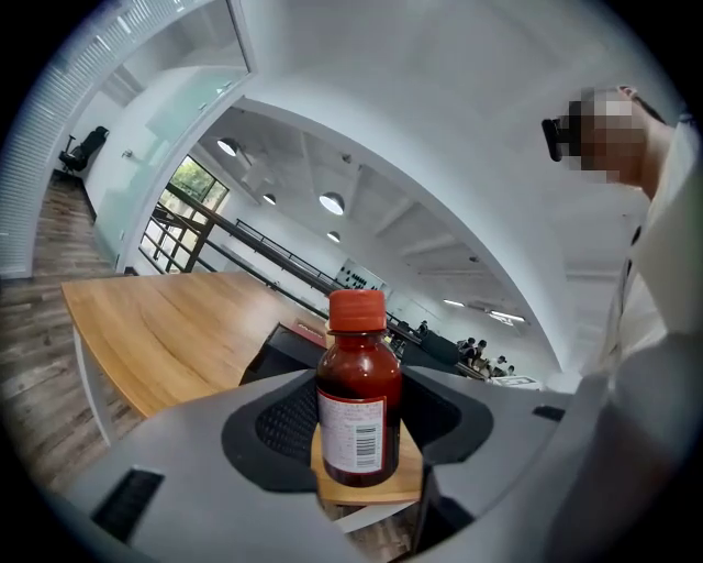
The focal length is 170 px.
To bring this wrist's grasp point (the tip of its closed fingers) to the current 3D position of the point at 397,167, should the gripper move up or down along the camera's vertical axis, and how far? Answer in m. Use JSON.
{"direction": "up", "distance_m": 1.084}

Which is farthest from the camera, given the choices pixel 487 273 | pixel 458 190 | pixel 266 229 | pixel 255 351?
pixel 266 229

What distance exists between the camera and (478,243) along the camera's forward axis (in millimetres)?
1464

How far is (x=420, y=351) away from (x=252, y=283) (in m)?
1.218

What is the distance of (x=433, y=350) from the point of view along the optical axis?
43.19 inches

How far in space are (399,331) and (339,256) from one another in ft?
19.249

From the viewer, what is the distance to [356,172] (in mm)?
3343

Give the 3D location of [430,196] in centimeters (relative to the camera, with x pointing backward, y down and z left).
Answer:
(-135.6, -81.4, -69.5)

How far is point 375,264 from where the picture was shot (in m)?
6.679

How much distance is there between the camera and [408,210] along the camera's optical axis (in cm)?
385.6

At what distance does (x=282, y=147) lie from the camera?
11.050 feet

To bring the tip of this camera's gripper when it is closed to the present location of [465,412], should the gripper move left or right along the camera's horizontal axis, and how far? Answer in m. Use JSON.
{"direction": "right", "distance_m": 0.027}

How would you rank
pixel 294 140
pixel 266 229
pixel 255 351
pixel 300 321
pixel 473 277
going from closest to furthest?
pixel 255 351, pixel 300 321, pixel 294 140, pixel 473 277, pixel 266 229

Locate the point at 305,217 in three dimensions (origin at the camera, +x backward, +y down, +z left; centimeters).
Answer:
(-595.6, -256.0, 188.7)

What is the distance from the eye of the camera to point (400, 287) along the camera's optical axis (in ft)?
22.679

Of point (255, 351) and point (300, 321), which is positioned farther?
point (300, 321)

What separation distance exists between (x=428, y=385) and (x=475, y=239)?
1.897 m

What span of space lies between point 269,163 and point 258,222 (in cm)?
260.7

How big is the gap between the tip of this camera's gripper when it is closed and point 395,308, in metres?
7.146

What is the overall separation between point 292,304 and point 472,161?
236.7 cm

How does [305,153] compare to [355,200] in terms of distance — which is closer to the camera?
[305,153]

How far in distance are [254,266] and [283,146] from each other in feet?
14.777

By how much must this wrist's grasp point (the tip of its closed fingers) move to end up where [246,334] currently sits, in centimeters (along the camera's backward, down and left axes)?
(-35.6, 11.2, 35.8)

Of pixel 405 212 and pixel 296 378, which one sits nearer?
pixel 296 378

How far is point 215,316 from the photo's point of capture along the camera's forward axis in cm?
43.5

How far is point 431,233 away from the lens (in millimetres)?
4158

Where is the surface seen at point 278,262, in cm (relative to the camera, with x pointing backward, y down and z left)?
(-122.6, -16.9, 60.2)
